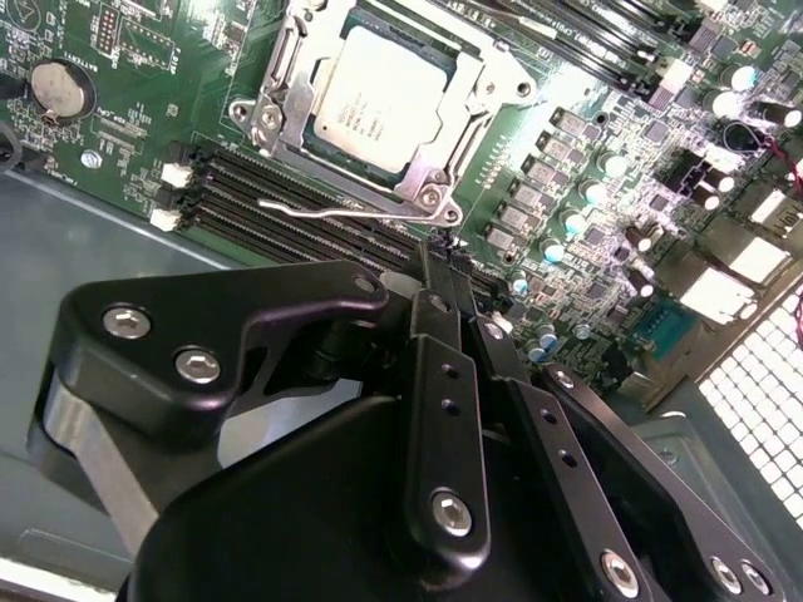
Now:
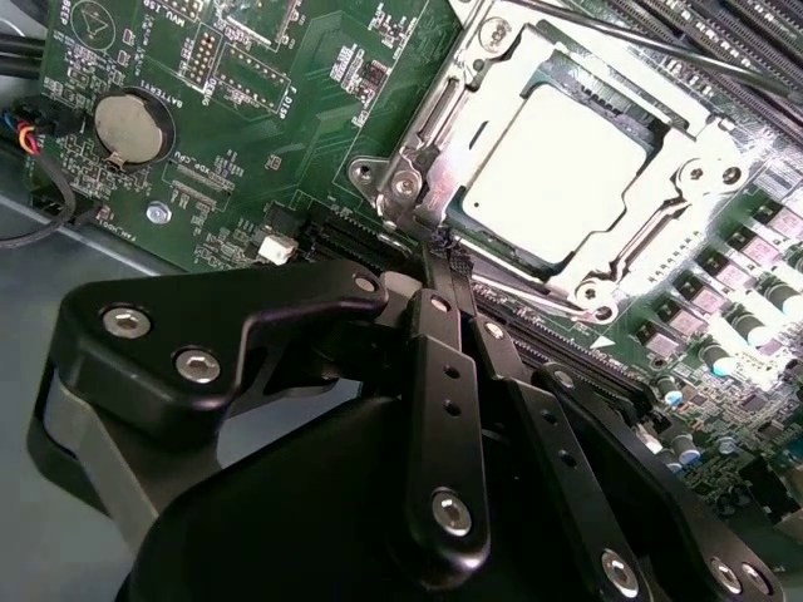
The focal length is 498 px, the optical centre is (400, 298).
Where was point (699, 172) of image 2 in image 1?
[492, 87]
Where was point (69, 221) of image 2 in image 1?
[17, 166]
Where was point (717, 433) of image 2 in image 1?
[573, 321]
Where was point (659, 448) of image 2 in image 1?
[509, 327]
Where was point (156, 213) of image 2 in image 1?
[89, 159]
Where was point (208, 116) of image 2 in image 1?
[118, 76]
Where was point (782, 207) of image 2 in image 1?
[564, 111]
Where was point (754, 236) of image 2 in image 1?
[550, 137]
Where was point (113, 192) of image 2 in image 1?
[55, 145]
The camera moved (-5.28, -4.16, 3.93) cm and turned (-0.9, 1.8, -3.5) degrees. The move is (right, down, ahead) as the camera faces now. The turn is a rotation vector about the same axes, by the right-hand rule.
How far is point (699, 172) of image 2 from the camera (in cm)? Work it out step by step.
Match in image 1: (492, 87)
Lens distortion: small
With the camera's turn undone = (492, 87) rotated by (0.9, -1.8, 3.5) degrees = (489, 85)
Parallax in x = 489 - 699 = -210 px
Pixels from centre = 489 - 400 = 89 px
Depth = (focal length * move right - pixels from centre * move ahead) / parallax = (498 * (-5.28) - 89 * 3.93) / (-210) = (-2629.44 - 349.77) / (-210) = -2979.21 / (-210) = 14.2 cm
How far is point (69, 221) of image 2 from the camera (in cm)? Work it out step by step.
Match in image 1: (17, 166)
Lens distortion: small
With the camera's turn undone = (17, 166) rotated by (0.9, -1.8, 3.5) degrees = (-1, 130)
Parallax in y = 130 - 221 = -91 px
Pixels from centre = 130 - 298 = -168 px
Depth = (focal length * move down - pixels from centre * move ahead) / parallax = (498 * (-4.16) - (-168) * 3.93) / (-91) = (-2071.68 - (-660.24)) / (-91) = -1411.44 / (-91) = 15.5 cm
